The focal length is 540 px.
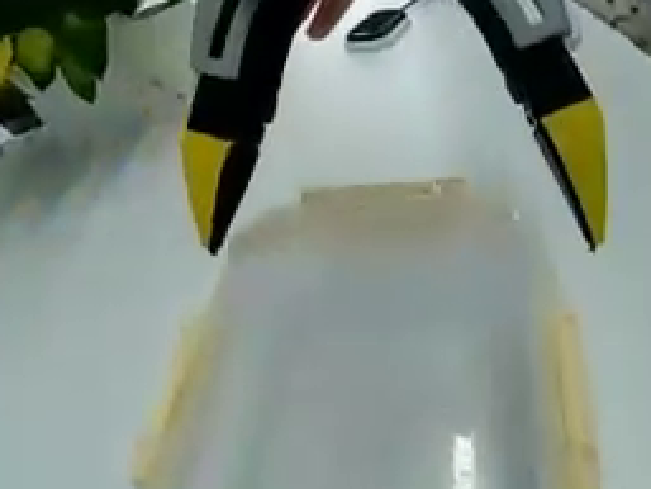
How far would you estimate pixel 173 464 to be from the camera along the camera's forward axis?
20.6 cm

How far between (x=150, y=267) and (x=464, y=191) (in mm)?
195

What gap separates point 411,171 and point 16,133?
59.2cm

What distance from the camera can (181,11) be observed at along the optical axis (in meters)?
0.467

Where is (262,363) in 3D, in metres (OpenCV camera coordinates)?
(-0.029, 0.054, 0.240)

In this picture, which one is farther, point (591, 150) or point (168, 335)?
point (168, 335)

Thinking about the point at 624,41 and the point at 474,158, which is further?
the point at 624,41

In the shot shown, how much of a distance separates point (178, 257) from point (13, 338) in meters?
0.123

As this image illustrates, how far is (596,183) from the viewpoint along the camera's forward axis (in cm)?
15.9

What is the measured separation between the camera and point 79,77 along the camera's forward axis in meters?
0.421

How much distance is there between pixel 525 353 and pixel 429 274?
0.066m

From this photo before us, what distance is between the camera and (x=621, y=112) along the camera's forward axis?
0.372 m

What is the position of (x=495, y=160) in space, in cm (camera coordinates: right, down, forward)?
(10.8, -5.9, 33.6)

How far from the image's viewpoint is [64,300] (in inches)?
12.69

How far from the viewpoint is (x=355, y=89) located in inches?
18.33

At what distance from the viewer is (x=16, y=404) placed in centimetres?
25.8

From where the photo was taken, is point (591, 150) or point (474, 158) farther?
point (474, 158)

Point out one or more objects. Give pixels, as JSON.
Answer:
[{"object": "clear plastic container", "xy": [360, 487]}]
